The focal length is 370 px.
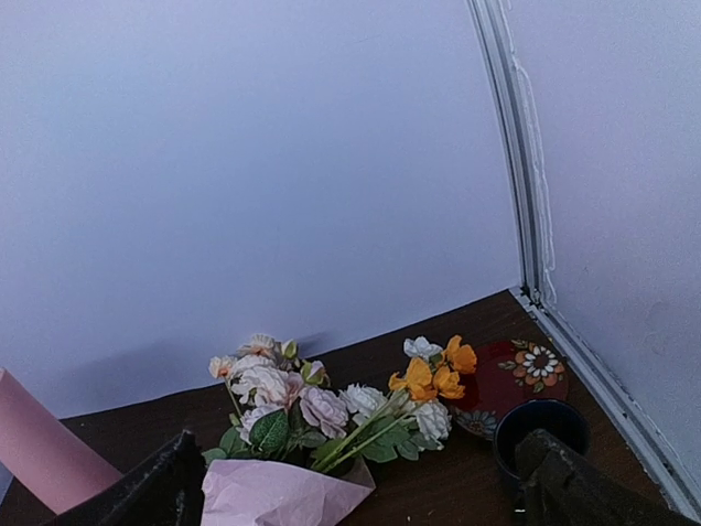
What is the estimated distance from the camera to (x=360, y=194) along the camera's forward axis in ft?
1.691

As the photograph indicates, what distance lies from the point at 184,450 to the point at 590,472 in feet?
0.326

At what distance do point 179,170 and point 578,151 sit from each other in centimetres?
51.4

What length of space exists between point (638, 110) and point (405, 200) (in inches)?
13.22

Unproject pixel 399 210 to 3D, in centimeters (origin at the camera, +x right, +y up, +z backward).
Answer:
(7.0, 7.6, -53.0)

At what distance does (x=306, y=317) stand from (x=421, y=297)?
187 mm

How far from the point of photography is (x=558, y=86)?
0.350 metres

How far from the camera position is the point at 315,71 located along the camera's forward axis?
0.437 metres

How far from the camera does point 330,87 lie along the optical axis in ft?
1.470

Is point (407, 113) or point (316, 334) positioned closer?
point (407, 113)

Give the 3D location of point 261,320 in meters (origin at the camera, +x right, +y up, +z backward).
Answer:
(-0.143, -0.092, -0.588)

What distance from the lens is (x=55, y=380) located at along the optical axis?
0.617m

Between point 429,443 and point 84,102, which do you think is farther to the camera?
point 84,102

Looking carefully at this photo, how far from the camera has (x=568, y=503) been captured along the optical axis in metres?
0.063

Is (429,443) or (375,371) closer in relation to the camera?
(429,443)

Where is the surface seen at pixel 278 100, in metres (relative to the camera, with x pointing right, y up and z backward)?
(-0.094, 0.210, -0.449)

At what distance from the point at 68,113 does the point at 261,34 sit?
311mm

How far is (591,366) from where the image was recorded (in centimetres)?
43.4

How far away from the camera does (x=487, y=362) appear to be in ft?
1.524

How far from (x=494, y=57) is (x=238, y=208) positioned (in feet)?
1.355

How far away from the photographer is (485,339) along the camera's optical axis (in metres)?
0.513
